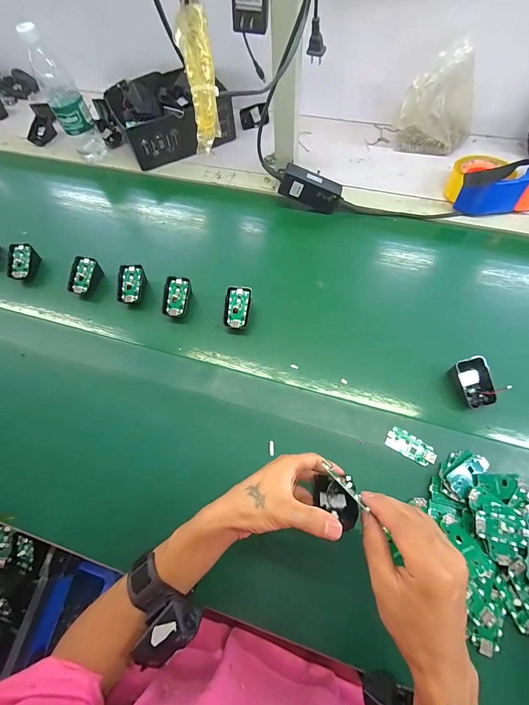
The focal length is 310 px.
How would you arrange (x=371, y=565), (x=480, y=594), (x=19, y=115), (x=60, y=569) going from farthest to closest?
(x=19, y=115) → (x=60, y=569) → (x=480, y=594) → (x=371, y=565)

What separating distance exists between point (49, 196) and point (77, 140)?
101.9 centimetres

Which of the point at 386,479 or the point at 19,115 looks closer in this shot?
the point at 386,479

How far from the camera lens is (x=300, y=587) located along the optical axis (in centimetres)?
37.4

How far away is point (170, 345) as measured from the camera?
535 mm

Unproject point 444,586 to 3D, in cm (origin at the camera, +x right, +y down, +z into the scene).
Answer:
(13.3, 17.3, 23.3)

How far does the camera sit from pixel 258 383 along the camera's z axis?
1.587 ft

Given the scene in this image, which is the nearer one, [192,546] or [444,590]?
[444,590]

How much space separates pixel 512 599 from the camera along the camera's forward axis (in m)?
0.360

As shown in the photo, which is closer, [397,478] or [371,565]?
[371,565]

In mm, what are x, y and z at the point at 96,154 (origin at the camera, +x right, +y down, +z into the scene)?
(-402, -474, 752)

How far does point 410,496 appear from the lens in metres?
0.410

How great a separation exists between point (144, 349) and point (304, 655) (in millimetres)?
496

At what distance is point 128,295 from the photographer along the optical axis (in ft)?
1.812

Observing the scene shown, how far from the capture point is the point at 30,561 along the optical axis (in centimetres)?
51.1

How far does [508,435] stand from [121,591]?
51.7cm

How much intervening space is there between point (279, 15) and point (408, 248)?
1.308 ft

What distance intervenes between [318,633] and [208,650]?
14.7 centimetres

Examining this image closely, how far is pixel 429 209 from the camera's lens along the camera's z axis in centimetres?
61.8

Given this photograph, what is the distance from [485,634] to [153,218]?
0.830 meters

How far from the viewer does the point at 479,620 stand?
0.346m

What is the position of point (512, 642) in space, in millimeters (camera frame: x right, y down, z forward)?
(276, 323, 351)

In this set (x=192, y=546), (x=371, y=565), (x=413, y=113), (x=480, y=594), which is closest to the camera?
(x=371, y=565)
